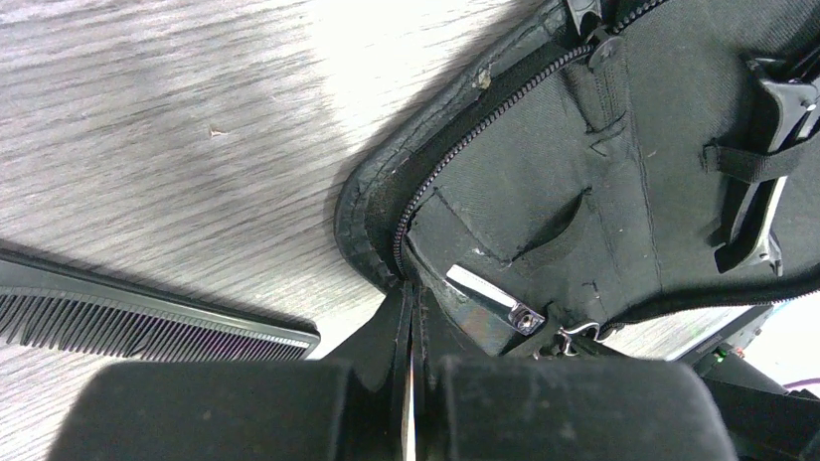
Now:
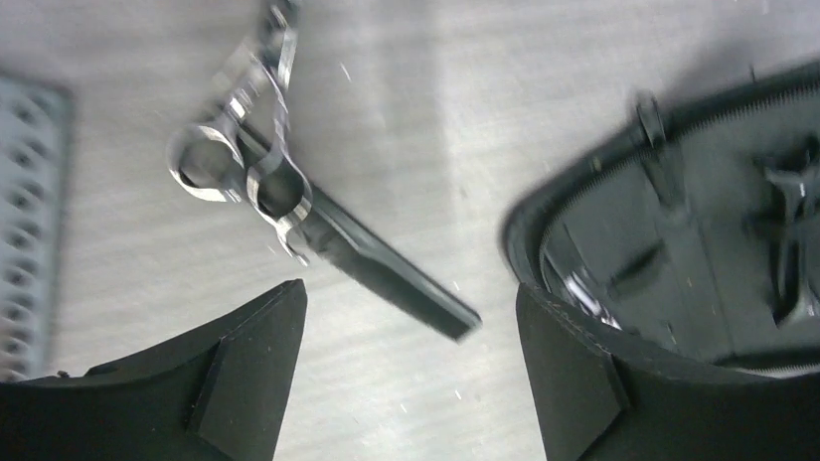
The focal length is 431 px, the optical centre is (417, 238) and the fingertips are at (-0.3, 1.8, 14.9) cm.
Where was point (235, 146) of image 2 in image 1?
out of view
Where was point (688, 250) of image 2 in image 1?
[621, 191]
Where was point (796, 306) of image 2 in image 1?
[751, 252]
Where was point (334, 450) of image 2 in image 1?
out of view
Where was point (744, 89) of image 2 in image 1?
out of view
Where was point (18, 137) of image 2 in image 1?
out of view
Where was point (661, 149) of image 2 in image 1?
[595, 41]
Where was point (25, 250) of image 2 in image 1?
out of view
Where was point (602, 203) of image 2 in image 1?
[500, 143]
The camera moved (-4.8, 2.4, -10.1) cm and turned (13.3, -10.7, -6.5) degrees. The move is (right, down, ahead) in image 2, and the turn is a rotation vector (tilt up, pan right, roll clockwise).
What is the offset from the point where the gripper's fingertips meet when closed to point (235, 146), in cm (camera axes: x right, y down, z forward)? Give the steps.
In image 1: out of view, so can't triangulate
Depth ≈ 17.5 cm
Right of the camera = (x - centre x) × depth / focal length = (235 - 417) × 17.5 / 431 = -7.4 cm
Down from the camera = (y - centre y) × depth / focal length = (146 - 238) × 17.5 / 431 = -3.7 cm
Offset = (right, down, depth) - fingertips = (-7.4, -3.7, 17.5) - (-0.3, 1.8, 14.9) = (-7.1, -5.5, 2.6) cm
Between the fingers? no
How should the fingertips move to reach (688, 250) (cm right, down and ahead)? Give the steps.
In image 1: (621, 191)
Lens distortion: small
Without the rotation = (621, 191) rotated by (-13.3, 10.7, 6.5) degrees = (732, 324)
Parallax in y = 324 - 250 = 74 px
Pixels from centre = 324 - 238 = 86 px
Depth = (focal length × move down - pixels from centre × move ahead) / parallax = (431 × 2.4 - 86 × (-10.1)) / 74 = (1034.4 - (-868.6)) / 74 = 1903 / 74 = 25.7 cm
Right of the camera ≈ 16.4 cm
Down from the camera ≈ 0.7 cm
Offset = (right, down, depth) - fingertips = (16.4, 0.7, 25.7) - (-0.3, 1.8, 14.9) = (16.7, -1.1, 10.8) cm
Between the fingers? no
